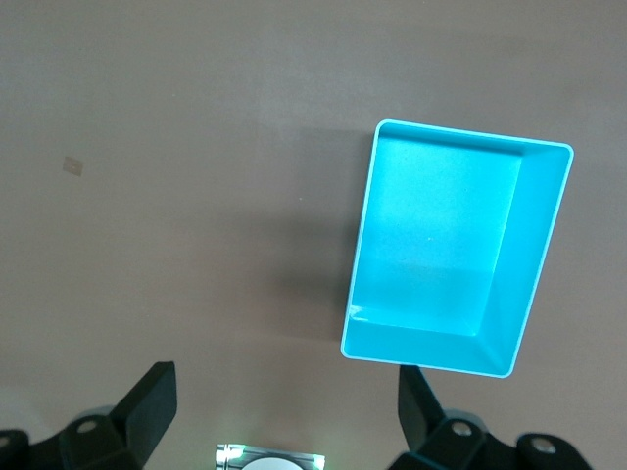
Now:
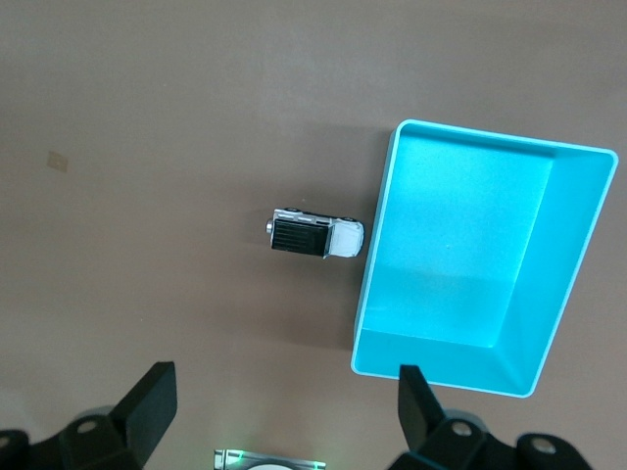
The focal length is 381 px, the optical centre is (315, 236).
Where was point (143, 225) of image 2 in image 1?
[149, 224]
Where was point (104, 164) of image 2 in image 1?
[114, 167]
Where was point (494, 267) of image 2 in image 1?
[473, 259]
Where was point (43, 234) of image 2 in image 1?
[56, 234]
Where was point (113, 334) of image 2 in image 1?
[118, 329]
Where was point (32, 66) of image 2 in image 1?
[53, 80]
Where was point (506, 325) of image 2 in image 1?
[486, 313]
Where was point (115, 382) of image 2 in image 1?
[118, 376]
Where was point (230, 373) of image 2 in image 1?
[229, 366]
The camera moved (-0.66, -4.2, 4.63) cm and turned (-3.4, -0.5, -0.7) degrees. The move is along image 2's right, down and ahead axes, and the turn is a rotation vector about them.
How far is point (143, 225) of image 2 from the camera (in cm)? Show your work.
Same point in image 1: (149, 224)
Lens distortion: small
With the camera's turn undone = (149, 224) rotated by (3.4, 0.5, 0.7) degrees = (153, 199)
Parallax in y = 199 - 225 = -26 px
Pixels from centre = 199 - 236 = -37 px
Depth = (focal length * move down - pixels from centre * move ahead) / parallax = (381 * (-4.2) - (-37) * 4.63) / (-26) = (-1600.2 - (-171.31)) / (-26) = -1428.89 / (-26) = 55.0 cm
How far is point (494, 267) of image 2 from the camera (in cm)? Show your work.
Same point in image 1: (473, 259)
Lens distortion: small
With the camera's turn undone = (473, 259) rotated by (3.4, 0.5, 0.7) degrees = (476, 238)
Parallax in y = 238 - 267 = -29 px
Pixels from centre = 238 - 236 = 2 px
Depth = (focal length * move down - pixels from centre * move ahead) / parallax = (381 * (-4.2) - 2 * 4.63) / (-29) = (-1600.2 - 9.26) / (-29) = -1609.46 / (-29) = 55.5 cm
